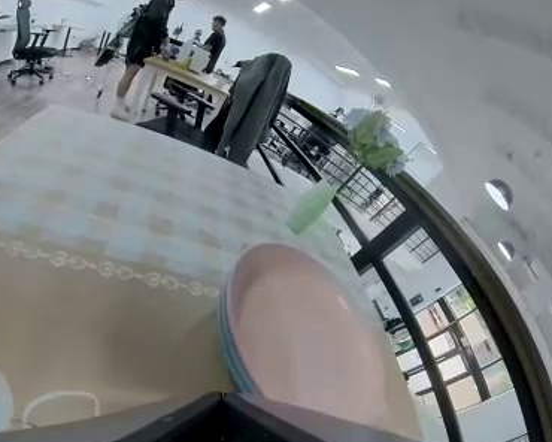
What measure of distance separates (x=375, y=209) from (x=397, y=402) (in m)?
4.786

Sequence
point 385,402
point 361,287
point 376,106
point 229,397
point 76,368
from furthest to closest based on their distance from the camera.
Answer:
1. point 361,287
2. point 376,106
3. point 385,402
4. point 76,368
5. point 229,397

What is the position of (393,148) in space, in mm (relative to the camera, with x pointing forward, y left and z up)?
(422, -218, 140)

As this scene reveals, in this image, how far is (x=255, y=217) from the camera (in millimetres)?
459

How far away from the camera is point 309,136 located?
3.863 m

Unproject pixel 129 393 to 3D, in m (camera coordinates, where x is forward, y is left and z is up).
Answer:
(0.115, 0.111, -0.130)

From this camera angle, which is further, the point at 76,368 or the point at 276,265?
the point at 276,265

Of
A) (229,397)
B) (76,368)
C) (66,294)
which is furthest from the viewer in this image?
(66,294)

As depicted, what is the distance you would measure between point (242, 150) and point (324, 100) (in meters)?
4.342

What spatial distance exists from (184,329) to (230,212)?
255 millimetres

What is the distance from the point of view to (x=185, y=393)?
0.143 meters

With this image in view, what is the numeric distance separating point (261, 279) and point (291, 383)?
137 millimetres

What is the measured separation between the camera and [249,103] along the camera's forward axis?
3.777ft

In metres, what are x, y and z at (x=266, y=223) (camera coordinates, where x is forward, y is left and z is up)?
(0.465, 0.019, -0.004)

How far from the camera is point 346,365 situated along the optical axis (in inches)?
10.51

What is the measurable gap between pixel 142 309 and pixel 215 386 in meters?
0.103

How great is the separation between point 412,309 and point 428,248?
5.579 meters

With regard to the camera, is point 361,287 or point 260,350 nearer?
point 260,350

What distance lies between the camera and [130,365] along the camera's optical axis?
0.132 m

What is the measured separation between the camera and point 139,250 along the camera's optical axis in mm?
229

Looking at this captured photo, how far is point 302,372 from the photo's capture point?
0.746 ft

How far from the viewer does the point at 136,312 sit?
0.563 ft

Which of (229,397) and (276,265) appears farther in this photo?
(276,265)
